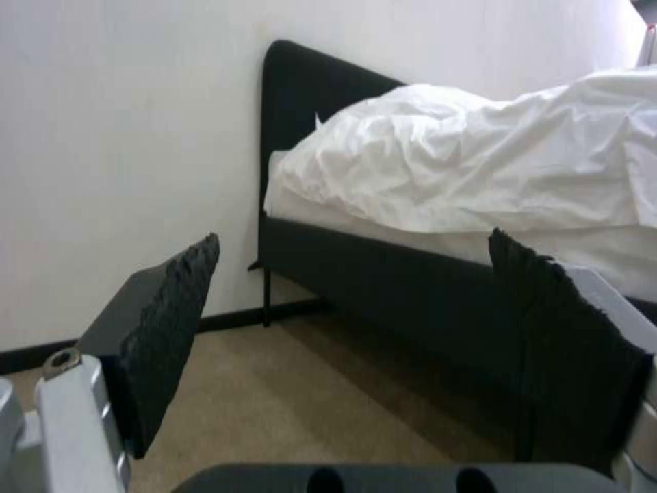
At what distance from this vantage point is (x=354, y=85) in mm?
1435

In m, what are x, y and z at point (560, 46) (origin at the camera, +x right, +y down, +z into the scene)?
(1.900, -1.249, 2.724)

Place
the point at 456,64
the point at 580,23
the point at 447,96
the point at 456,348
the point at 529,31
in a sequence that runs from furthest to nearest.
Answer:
the point at 580,23, the point at 529,31, the point at 456,64, the point at 447,96, the point at 456,348

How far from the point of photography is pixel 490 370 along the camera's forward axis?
0.579 metres

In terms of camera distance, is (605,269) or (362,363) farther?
(362,363)

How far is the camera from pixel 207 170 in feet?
3.907

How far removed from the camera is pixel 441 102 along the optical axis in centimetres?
111.9

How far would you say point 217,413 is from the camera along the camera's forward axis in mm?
816

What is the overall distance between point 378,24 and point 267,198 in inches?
33.32

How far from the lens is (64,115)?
3.078ft

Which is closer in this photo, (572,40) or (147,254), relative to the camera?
(147,254)

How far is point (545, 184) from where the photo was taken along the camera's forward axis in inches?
18.98

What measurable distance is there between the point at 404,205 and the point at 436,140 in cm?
11.4

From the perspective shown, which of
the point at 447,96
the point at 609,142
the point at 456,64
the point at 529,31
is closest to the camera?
the point at 609,142

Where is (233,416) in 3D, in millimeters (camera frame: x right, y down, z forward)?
(-242, 313, 809)

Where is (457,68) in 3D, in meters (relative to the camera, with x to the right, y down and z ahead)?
(0.749, -0.795, 1.958)

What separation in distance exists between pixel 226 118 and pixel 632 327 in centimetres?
127.5

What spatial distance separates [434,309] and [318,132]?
1.941 feet

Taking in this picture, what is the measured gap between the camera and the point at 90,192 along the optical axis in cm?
99.0

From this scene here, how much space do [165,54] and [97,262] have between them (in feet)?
1.785

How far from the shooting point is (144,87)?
1.048m

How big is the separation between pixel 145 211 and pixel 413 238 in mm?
883
